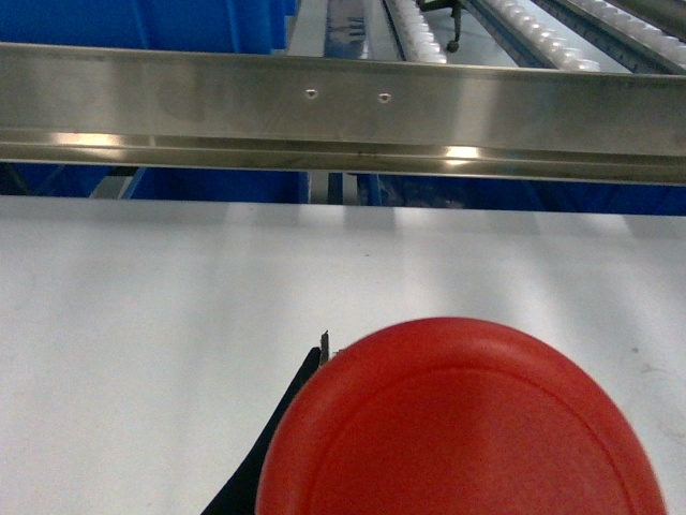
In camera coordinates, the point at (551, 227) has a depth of 47.5 centimeters.
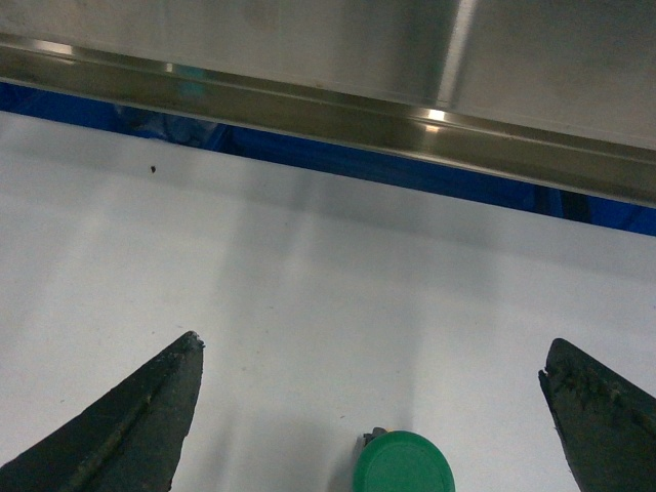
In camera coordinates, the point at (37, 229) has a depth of 27.8 centimeters.
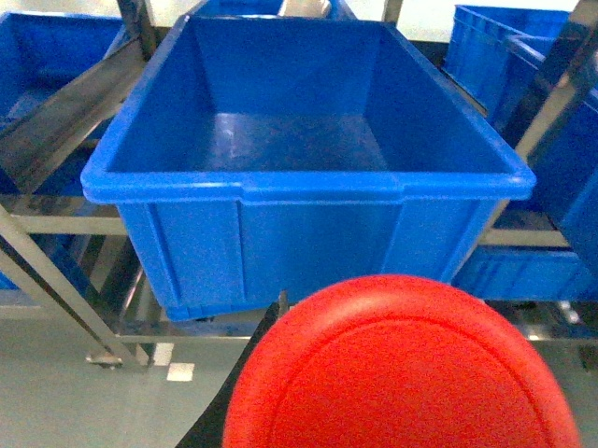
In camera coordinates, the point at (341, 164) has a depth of 62.5 centimeters.
